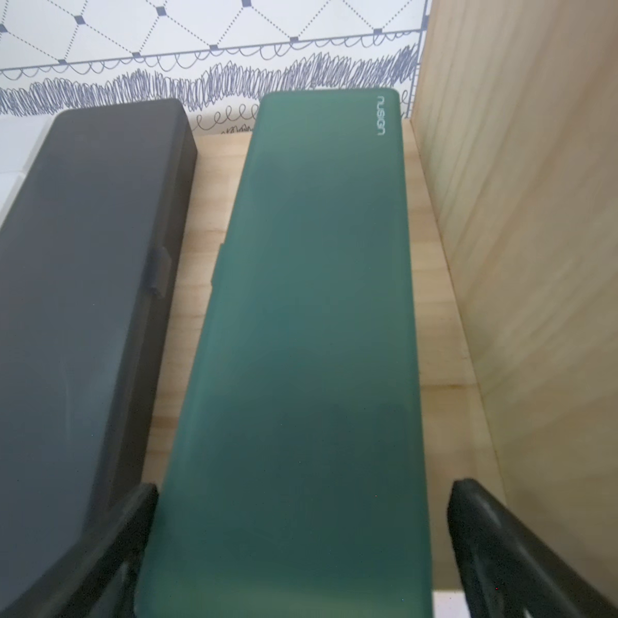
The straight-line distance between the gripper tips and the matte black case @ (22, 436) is 82 millimetres.
